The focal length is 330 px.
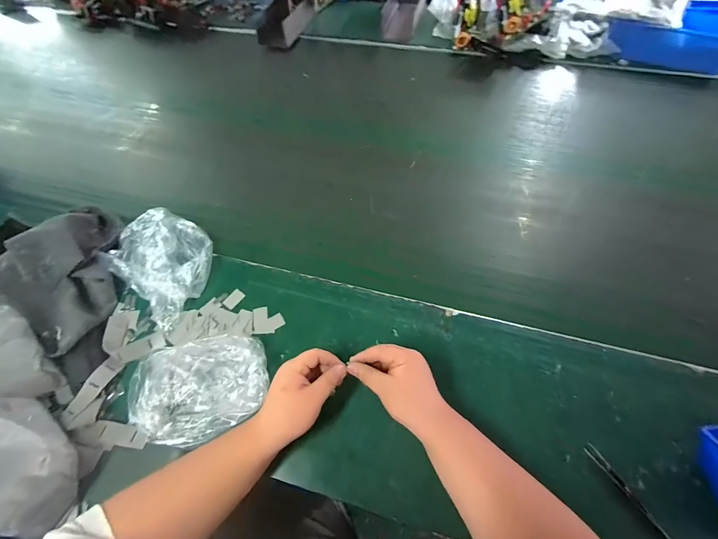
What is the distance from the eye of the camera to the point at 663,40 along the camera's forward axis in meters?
0.848

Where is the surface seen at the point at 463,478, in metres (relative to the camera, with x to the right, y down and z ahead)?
(0.121, 0.242, 0.387)

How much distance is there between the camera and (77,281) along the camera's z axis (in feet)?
1.888

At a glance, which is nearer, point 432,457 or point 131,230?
point 432,457

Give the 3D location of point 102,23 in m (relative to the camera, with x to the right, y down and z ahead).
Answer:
(-0.927, -0.889, 1.207)

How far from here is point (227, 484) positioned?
0.378 metres

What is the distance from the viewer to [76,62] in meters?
1.052

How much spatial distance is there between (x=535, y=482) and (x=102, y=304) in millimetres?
682

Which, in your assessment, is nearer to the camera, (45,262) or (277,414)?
(277,414)

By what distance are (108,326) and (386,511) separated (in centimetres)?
49.2

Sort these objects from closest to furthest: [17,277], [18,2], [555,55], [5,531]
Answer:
1. [5,531]
2. [17,277]
3. [555,55]
4. [18,2]

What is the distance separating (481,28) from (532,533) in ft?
3.923

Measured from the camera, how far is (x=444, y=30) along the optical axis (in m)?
0.992

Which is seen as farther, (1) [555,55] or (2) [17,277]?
(1) [555,55]

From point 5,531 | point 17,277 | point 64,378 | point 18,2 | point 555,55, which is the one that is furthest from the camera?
point 18,2

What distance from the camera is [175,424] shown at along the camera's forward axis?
0.456m

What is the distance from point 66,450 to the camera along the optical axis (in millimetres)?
432

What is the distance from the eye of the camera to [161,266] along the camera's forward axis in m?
0.552

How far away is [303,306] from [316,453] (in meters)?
0.212

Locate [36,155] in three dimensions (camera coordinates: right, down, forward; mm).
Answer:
(-1271, -447, 1315)

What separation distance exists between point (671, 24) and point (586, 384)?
0.960 m

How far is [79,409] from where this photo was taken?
45.9 cm

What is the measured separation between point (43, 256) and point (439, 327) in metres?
0.665
